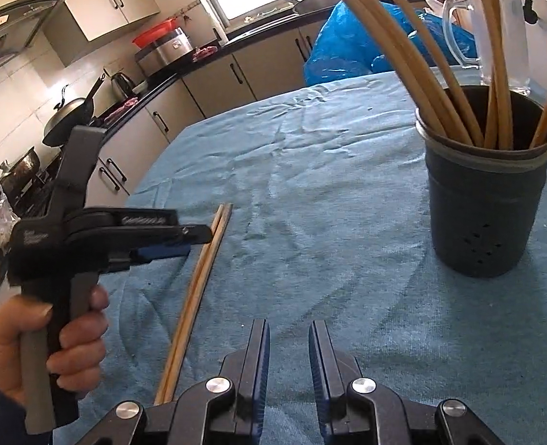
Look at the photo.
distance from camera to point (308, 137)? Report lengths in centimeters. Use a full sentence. The camera sees point (308, 137) at a depth of 37 cm.
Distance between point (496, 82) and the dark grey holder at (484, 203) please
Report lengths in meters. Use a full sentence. Point (496, 82) and the dark grey holder at (484, 203) sit about 0.07 m from each other.
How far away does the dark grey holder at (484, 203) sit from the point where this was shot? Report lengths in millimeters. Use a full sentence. In camera coordinates, the dark grey holder at (484, 203) has a depth of 119 mm.
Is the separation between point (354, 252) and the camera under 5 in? No.
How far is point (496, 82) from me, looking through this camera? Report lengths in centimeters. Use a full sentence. The estimated depth of point (496, 82) from the camera is 12 cm.
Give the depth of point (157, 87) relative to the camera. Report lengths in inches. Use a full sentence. The estimated depth of point (157, 87) from the camera is 53 in.
